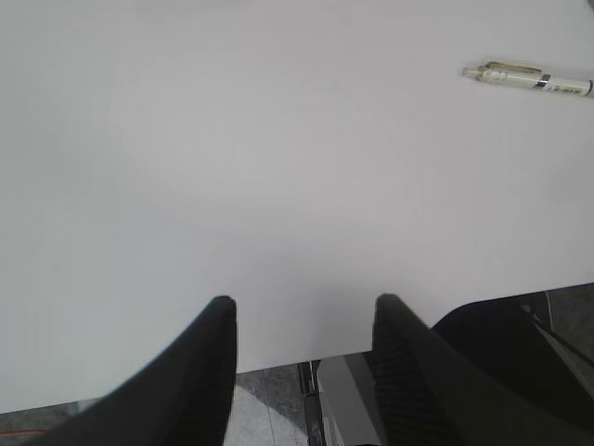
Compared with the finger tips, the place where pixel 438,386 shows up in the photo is lower.
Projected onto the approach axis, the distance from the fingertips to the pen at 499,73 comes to 0.252m.
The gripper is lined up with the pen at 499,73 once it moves 0.145m to the right and 0.043m up.
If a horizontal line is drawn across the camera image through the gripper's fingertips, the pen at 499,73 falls above it.
